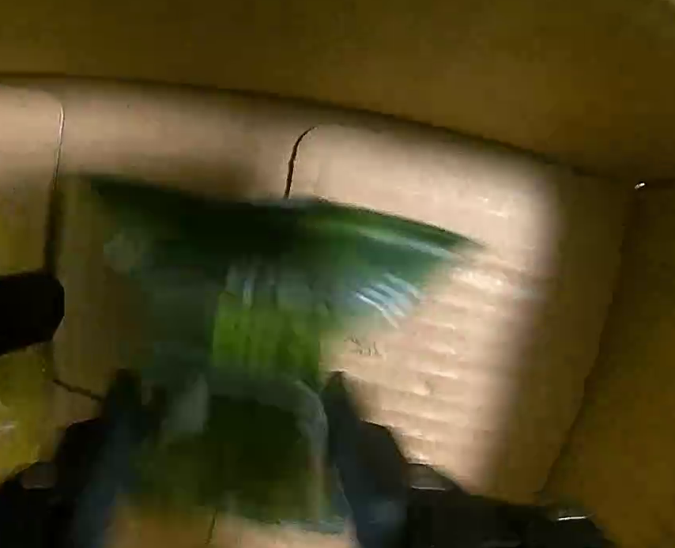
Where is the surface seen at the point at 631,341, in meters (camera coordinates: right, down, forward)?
(0.084, 0.019, 0.118)

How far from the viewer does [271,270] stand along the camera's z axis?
0.374ft

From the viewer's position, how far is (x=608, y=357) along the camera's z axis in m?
0.12

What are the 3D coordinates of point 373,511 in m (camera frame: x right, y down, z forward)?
(0.008, 0.040, 0.077)

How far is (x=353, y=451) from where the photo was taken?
9.1 centimetres

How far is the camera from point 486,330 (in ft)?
0.41

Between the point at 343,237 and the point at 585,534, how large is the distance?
83mm

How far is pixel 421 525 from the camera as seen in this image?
0.07m

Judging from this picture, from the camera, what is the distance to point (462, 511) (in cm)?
7.2

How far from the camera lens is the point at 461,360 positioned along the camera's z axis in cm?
12.7

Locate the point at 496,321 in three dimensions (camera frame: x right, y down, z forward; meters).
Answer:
(0.043, 0.013, 0.126)

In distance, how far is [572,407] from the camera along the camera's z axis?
131mm

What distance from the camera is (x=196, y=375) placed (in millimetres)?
111
